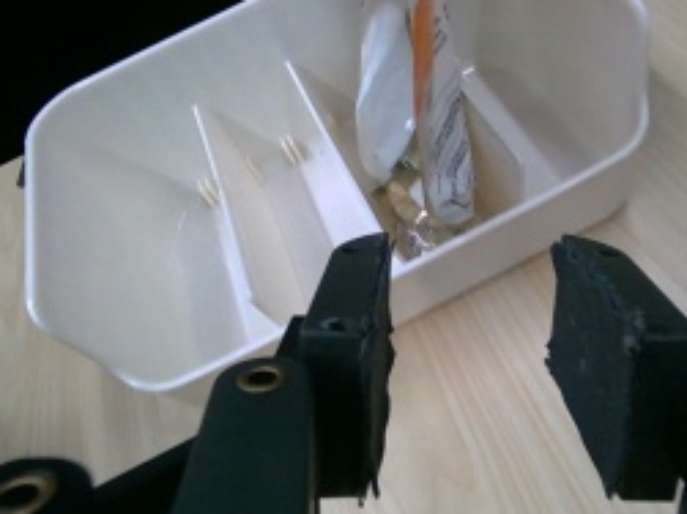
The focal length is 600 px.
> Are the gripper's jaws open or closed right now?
The gripper is open, with a wide gap between its jaws.
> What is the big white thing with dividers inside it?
It is a plastic tray split into compartments.
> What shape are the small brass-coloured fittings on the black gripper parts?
Round, like rings
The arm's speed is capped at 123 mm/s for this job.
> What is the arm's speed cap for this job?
123 mm/s
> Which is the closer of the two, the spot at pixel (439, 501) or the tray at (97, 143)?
The spot at pixel (439, 501)
